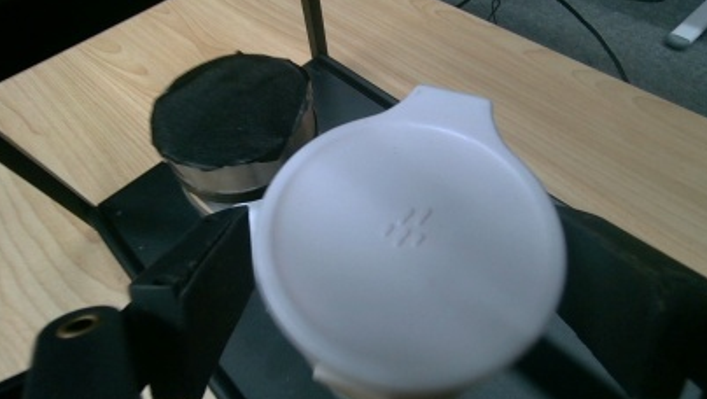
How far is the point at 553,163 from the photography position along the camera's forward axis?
0.831ft

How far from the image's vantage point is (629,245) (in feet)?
0.233

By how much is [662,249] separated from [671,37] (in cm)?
143.1

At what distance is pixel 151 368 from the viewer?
0.213 feet

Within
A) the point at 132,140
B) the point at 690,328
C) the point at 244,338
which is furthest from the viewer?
the point at 132,140

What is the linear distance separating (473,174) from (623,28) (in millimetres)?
1630

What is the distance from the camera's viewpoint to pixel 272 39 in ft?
1.133

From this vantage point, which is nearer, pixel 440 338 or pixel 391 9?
pixel 440 338

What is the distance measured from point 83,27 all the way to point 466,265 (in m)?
1.456

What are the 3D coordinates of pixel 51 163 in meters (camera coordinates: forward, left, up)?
(0.280, 0.223, 0.026)

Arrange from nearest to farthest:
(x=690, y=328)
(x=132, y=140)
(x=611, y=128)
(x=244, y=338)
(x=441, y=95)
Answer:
(x=690, y=328) < (x=441, y=95) < (x=244, y=338) < (x=611, y=128) < (x=132, y=140)

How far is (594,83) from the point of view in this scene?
0.292 metres

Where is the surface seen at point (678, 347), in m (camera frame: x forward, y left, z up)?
(0.061, -0.053, -0.024)

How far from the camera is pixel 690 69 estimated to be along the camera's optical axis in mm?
1172

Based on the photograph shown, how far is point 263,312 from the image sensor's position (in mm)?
196

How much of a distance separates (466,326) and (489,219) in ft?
0.071

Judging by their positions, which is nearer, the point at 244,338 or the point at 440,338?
the point at 440,338

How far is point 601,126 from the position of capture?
268 mm

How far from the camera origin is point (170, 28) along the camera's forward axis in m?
0.364

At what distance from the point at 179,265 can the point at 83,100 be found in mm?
327

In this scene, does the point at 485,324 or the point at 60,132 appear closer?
the point at 485,324

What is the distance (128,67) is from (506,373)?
1.218ft

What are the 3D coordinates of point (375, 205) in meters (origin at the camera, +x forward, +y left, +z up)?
(0.077, -0.004, -0.001)
